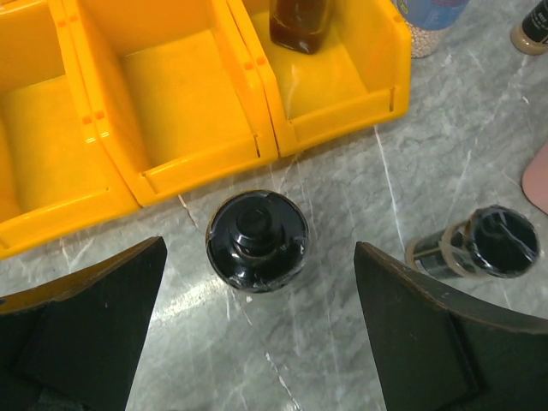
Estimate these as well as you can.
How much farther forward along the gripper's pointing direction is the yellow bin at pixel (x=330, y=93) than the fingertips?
~213 millimetres
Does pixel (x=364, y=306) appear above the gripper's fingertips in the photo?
no
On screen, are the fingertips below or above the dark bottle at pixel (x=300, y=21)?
below
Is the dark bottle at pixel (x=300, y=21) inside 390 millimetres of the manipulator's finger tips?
yes
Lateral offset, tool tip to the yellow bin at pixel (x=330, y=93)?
right by 59 millimetres
